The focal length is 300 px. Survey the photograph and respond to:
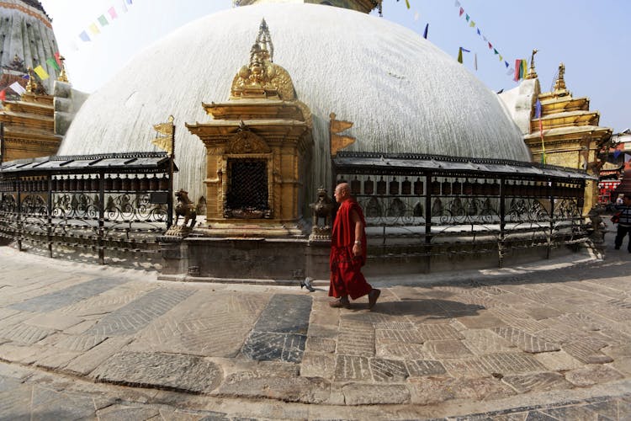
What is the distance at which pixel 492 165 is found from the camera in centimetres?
719

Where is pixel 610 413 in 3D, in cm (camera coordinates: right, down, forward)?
(232, 159, 237)

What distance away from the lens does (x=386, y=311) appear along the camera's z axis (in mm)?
4199

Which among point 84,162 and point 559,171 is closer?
point 84,162

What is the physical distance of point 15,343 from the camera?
10.8 feet

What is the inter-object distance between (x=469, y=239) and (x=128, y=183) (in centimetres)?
787

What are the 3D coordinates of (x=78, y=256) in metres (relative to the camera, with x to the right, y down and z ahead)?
(-5.45, 1.05, 6.91)

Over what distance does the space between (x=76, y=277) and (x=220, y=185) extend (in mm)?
3203

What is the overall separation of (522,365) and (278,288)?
11.4ft

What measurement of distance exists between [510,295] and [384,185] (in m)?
3.02

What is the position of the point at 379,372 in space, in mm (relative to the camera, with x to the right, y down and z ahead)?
(595, 1517, 2814)

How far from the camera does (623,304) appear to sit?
463 centimetres

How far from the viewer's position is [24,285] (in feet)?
17.2

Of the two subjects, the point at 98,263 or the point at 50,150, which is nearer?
the point at 98,263

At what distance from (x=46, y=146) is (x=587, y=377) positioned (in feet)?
55.0

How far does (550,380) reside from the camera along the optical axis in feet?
9.02

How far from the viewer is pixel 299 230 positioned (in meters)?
5.55

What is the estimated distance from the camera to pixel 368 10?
731 inches

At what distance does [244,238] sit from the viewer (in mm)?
5359

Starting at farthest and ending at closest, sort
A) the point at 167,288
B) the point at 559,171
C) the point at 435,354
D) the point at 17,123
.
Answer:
the point at 17,123 > the point at 559,171 > the point at 167,288 > the point at 435,354

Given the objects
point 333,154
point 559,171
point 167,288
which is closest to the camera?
point 167,288

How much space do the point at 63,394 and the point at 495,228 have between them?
368 inches
